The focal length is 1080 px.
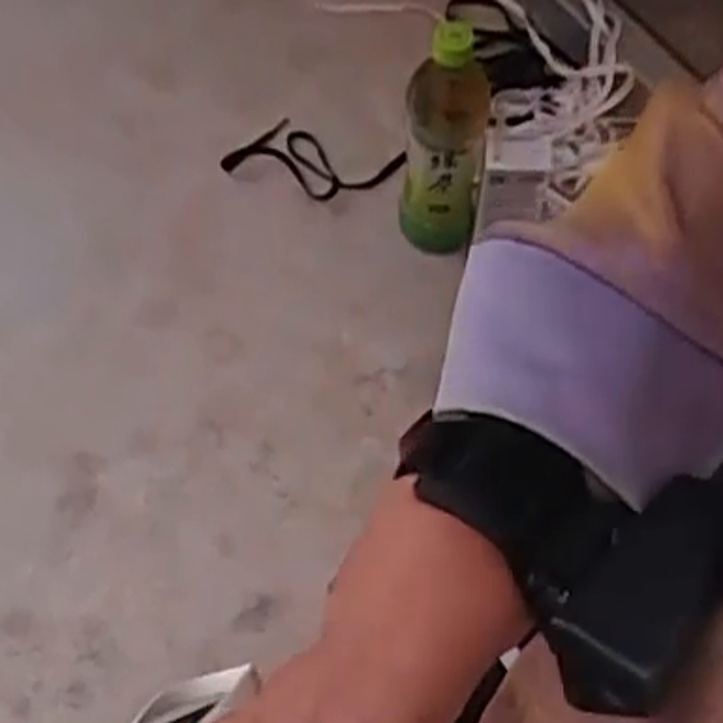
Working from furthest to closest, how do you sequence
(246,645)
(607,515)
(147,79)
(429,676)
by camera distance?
1. (147,79)
2. (246,645)
3. (607,515)
4. (429,676)

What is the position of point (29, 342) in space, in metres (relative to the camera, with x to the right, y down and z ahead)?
(-0.308, -0.015, 1.035)

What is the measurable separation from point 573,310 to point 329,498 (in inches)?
24.63

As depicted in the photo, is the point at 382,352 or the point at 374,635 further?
the point at 382,352

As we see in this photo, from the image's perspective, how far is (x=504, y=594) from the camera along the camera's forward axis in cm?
29.2

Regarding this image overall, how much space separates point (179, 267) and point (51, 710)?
468mm

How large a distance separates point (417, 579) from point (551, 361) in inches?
2.92

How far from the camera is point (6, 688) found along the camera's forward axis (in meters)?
0.805

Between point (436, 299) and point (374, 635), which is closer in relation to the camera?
point (374, 635)

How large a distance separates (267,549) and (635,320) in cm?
59.9

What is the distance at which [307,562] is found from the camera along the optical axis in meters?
0.849

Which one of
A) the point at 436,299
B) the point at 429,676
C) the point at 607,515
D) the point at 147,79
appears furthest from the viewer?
the point at 147,79

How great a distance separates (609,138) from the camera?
3.793 feet

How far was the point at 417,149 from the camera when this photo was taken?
943mm

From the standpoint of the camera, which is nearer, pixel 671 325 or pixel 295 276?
pixel 671 325

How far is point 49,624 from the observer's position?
0.837m

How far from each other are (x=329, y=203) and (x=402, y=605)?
85.9cm

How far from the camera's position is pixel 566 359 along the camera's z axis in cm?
30.5

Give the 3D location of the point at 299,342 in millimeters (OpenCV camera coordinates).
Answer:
(-57, -16, 1033)

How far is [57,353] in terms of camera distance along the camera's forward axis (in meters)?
1.031

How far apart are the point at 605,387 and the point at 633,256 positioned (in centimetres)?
4.0

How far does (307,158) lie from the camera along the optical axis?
1.123m

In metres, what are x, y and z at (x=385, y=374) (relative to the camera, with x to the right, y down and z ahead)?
(0.022, 0.013, 0.974)
